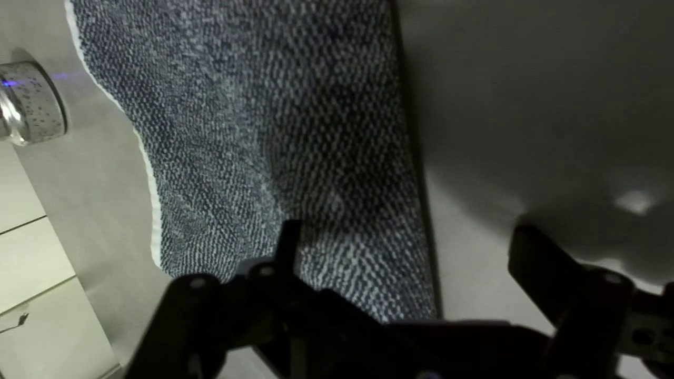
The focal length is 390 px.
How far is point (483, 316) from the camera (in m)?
0.19
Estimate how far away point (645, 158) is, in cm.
12.8
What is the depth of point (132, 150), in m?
0.34
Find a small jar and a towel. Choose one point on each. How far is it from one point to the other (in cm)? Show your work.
Small jar: at (37, 102), depth ≈ 37.9 cm
Towel: at (337, 132), depth ≈ 16.2 cm
Offset in the image plane ≈ 30.0 cm
Depth offset = 37.9 - 16.2 = 21.7 cm
Distance = √(offset in the image plane² + depth offset²) = √(30.0² + 21.7²) = 37.0 cm
